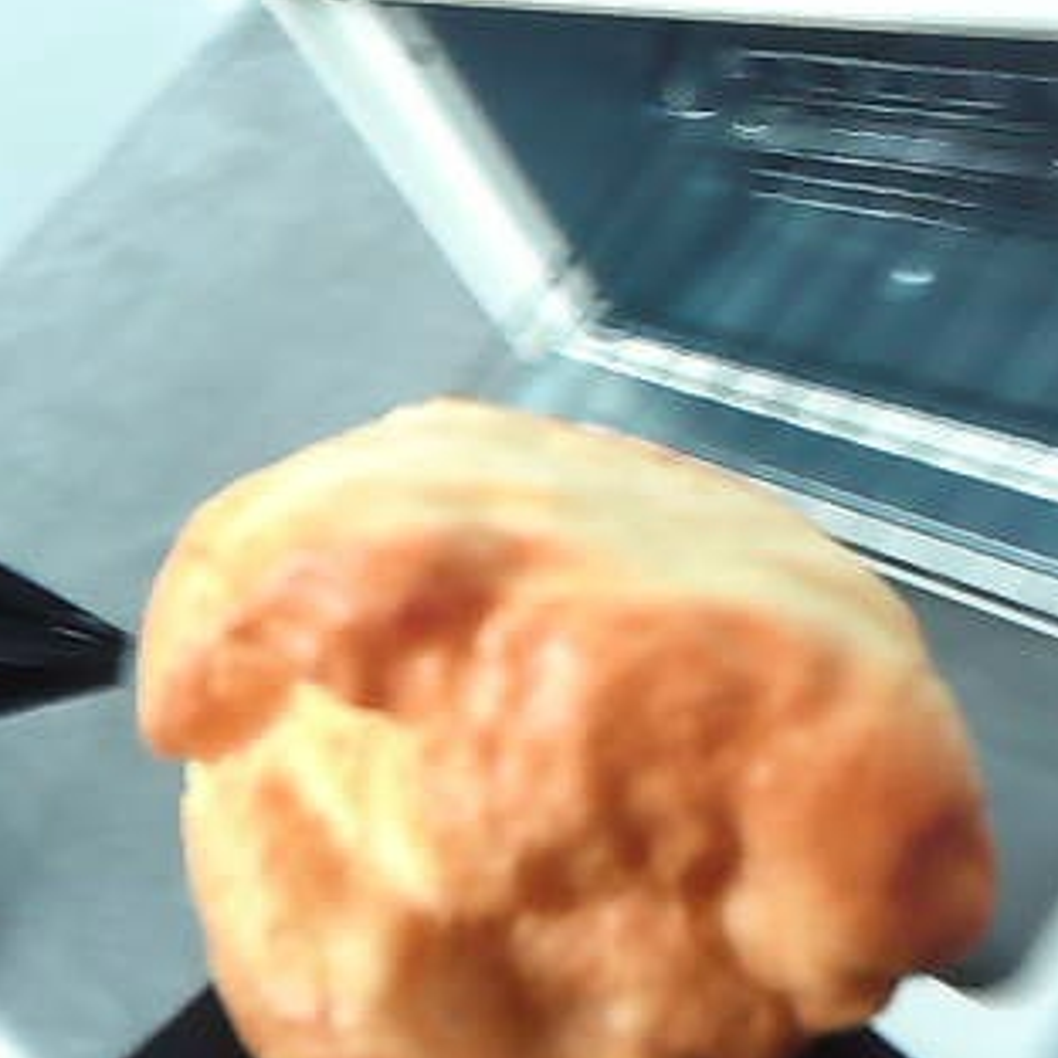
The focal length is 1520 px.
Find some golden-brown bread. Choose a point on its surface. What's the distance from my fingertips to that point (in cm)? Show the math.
Where the fingertips would meet: pixel (517, 938), depth ~ 12.3 cm
Golden-brown bread: pixel (547, 785), depth ~ 8.0 cm
Forward = object depth - fingertip depth = 8.0 - 12.3 = -4.3 cm
Right of the fingertips ~ 0.1 cm
Down from the fingertips ~ -1.8 cm
Straight-line distance = sqrt(forward**2 + right**2 + down**2) = sqrt((-4.3)**2 + 0.1**2 + (-1.8)**2) = 4.7 cm
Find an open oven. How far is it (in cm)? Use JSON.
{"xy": [988, 171], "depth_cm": 47.9}
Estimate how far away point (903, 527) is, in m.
0.436
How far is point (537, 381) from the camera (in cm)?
55.3
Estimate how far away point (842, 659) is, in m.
0.086
